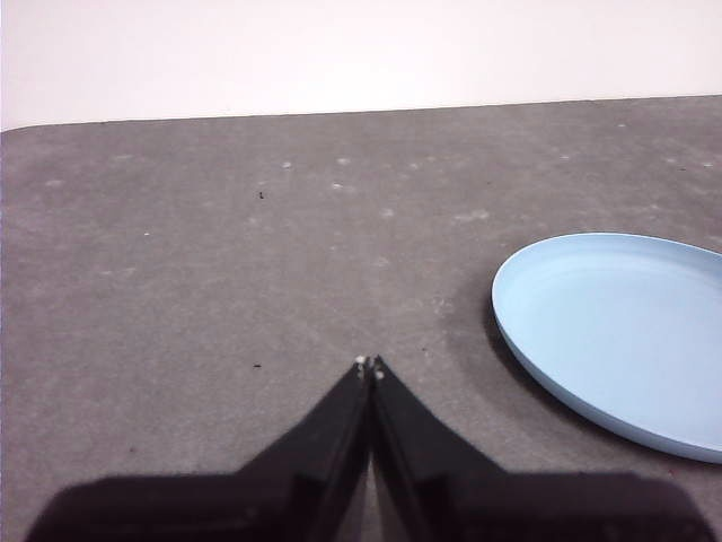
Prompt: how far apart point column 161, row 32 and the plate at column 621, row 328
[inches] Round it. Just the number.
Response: 25

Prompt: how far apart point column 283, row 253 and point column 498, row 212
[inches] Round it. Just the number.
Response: 8

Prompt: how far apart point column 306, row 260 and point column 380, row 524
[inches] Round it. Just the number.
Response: 9

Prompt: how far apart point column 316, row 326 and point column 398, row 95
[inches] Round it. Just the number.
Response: 21

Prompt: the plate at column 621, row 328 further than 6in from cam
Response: yes

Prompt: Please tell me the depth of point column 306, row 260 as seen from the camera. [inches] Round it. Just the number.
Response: 16

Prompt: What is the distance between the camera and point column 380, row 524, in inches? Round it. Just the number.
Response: 9

